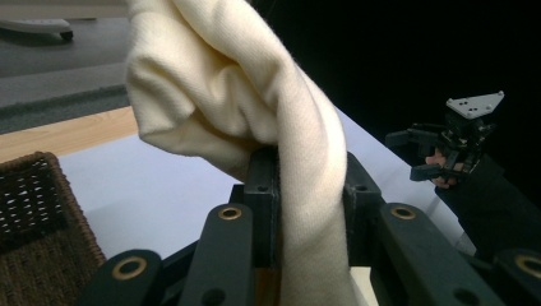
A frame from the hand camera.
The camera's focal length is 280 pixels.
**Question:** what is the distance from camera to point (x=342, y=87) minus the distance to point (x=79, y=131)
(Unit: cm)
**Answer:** 92 centimeters

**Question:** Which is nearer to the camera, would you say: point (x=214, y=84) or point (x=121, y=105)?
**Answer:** point (x=214, y=84)

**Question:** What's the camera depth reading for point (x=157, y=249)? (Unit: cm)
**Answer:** 35 centimeters

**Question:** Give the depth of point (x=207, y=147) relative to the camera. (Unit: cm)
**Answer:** 10 centimeters

